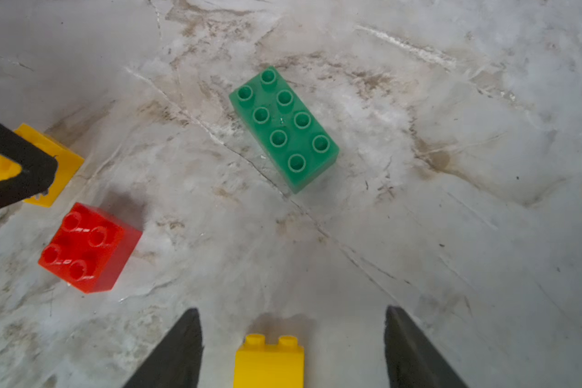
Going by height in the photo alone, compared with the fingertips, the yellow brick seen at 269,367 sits lower.
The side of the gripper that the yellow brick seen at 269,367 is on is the left.
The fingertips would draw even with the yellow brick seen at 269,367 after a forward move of 2.1 centimetres.
